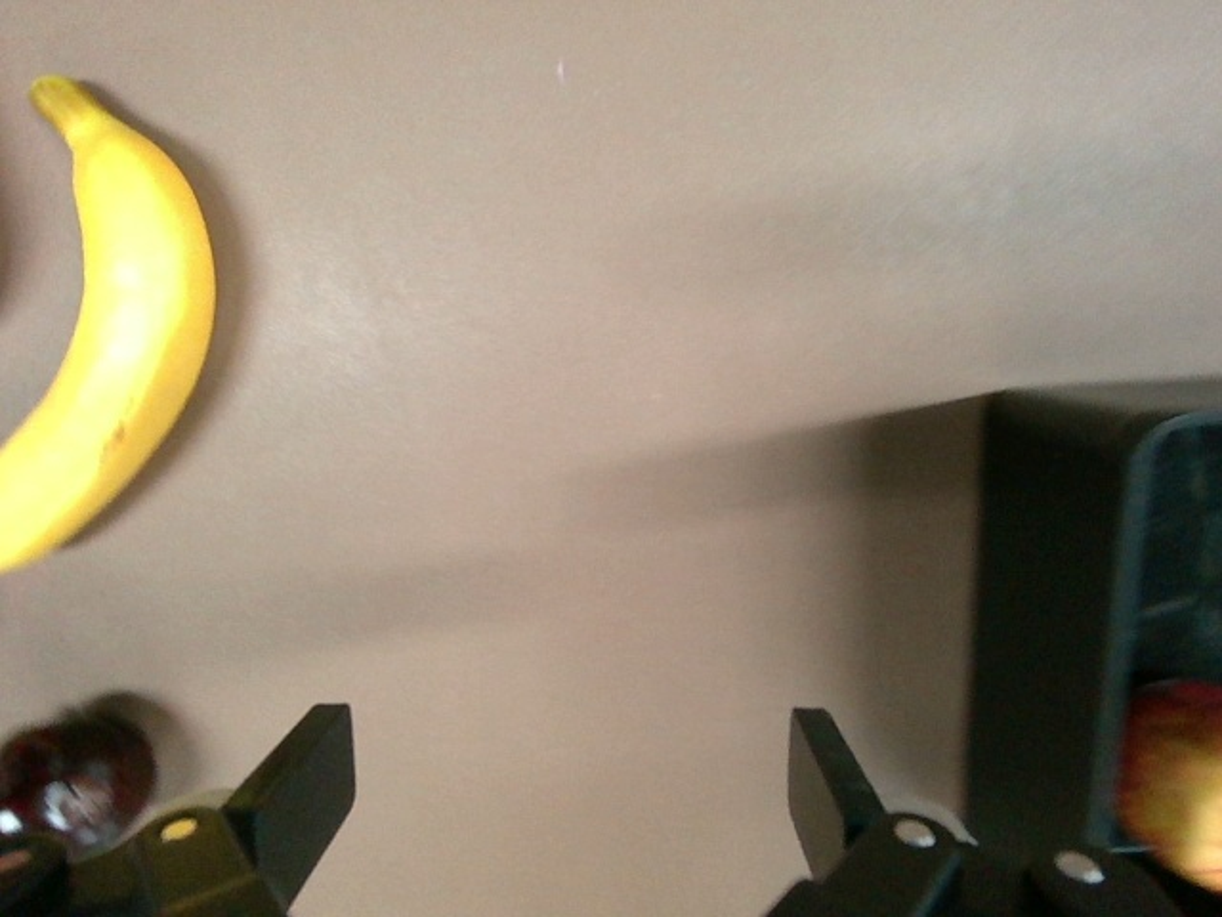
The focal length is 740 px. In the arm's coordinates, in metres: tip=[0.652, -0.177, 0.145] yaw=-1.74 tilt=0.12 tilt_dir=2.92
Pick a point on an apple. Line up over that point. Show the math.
Apple: pixel (1169, 791)
Where the gripper would land: (594, 541)
Offset right in the picture ≈ 0.213 m
Offset up in the picture ≈ -0.084 m
Picture right, in the arm's axes = (cos(yaw), sin(yaw)) = (cos(-1.74), sin(-1.74)) = (-0.168, -0.986)
Picture up, in the arm's axes = (-sin(yaw), cos(yaw)) = (0.986, -0.168)
Move = offset right × picture right + offset up × picture up = 0.213 × (-0.168, -0.986) + (-0.084) × (0.986, -0.168) = (-0.119, -0.196) m
Goal = tip + move = (0.652, -0.177) + (-0.119, -0.196) = (0.533, -0.373) m
Length of the move = √((-0.119)² + (-0.196)²) = 0.229 m
Lined up already (within 0.02 m)? 0.229 ≥ 0.02, so no
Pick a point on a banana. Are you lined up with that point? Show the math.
Banana: pixel (117, 396)
Where the gripper would land: (594, 541)
Offset right in the picture ≈ -0.167 m
Offset up in the picture ≈ 0.069 m
Picture right, in the arm's axes = (cos(yaw), sin(yaw)) = (cos(-1.74), sin(-1.74)) = (-0.168, -0.986)
Picture up, in the arm's axes = (-sin(yaw), cos(yaw)) = (0.986, -0.168)
Move = offset right × picture right + offset up × picture up = -0.167 × (-0.168, -0.986) + 0.069 × (0.986, -0.168) = (0.096, 0.153) m
Goal = tip + move = (0.652, -0.177) + (0.096, 0.153) = (0.748, -0.024) m
Length of the move = √(0.096² + 0.153²) = 0.181 m
Lined up (within 0.02 m)? 0.181 ≥ 0.02, so no
